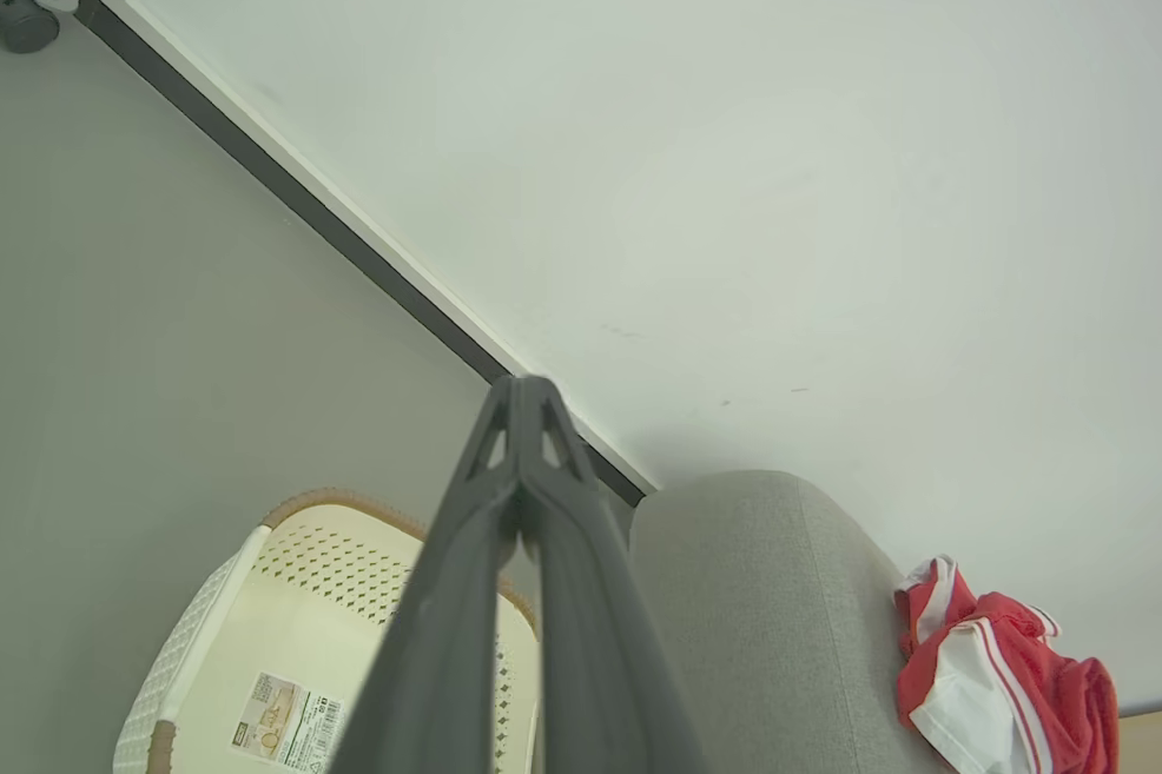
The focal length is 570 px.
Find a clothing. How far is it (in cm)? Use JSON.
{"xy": [997, 669], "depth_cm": 48.7}
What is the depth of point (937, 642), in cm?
51.8
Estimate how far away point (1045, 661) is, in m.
0.485
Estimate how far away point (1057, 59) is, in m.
0.485
